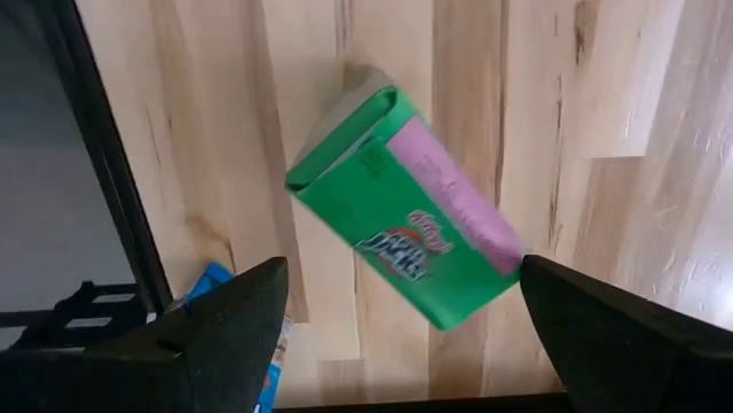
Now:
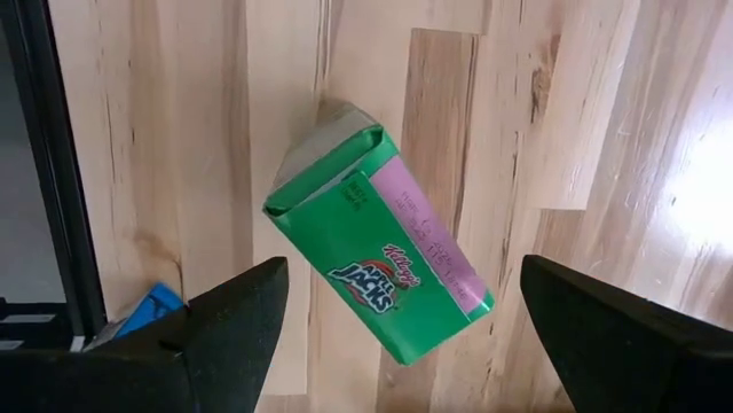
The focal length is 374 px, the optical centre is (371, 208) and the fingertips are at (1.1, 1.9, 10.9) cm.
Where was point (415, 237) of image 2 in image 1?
[441, 202]
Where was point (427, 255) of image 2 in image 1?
[456, 219]
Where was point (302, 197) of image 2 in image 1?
[321, 170]
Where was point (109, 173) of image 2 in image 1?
[154, 160]
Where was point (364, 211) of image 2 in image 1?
[384, 179]
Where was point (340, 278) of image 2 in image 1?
[369, 248]
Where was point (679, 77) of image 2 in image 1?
out of view
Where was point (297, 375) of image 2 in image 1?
[349, 340]
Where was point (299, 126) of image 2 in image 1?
[326, 97]
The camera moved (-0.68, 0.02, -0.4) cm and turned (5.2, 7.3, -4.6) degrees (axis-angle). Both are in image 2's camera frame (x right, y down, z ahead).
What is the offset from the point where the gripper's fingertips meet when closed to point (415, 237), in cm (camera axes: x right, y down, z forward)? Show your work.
In image 1: (441, 202)
Lens distortion: small
Corrected for the turn = (441, 202) rotated by (-5.2, -7.3, 4.6) degrees = (392, 240)
Shift in x = 392 - 415 = -23 px
Pixels from centre = 392 - 371 = 21 px
Depth = (focal length * move right - pixels from centre * move ahead) / shift = (374 * (-0.68) - 21 * (-0.4)) / (-23) = (-254.32 - (-8.4)) / (-23) = -245.92 / (-23) = 10.7 cm
Right of the camera = (x - centre x) * depth / focal length = (415 - 371) * 10.7 / 374 = 1.3 cm
Down from the camera = (y - centre y) * depth / focal length = (237 - 208) * 10.7 / 374 = 0.8 cm
From the fingertips = (right, down, depth) - fingertips = (1.3, 0.8, 10.7) - (1.1, 1.9, 10.9) = (0.2, -1.1, -0.2) cm
Between the fingers? maybe
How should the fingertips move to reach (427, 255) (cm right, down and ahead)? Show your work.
In image 1: (456, 219)
Lens distortion: small
Corrected for the turn = (456, 219) rotated by (-5.2, -7.3, 4.6) degrees = (405, 257)
Shift in x = 405 - 427 = -22 px
Pixels from centre = 405 - 371 = 34 px
Depth = (focal length * move right - pixels from centre * move ahead) / shift = (374 * (-0.68) - 34 * (-0.4)) / (-22) = (-254.32 - (-13.6)) / (-22) = -240.72 / (-22) = 10.9 cm
Right of the camera = (x - centre x) * depth / focal length = (427 - 371) * 10.9 / 374 = 1.6 cm
Down from the camera = (y - centre y) * depth / focal length = (255 - 208) * 10.9 / 374 = 1.4 cm
From the fingertips = (right, down, depth) - fingertips = (1.6, 1.4, 10.9) - (1.1, 1.9, 10.9) = (0.5, -0.5, 0.0) cm
Between the fingers? yes
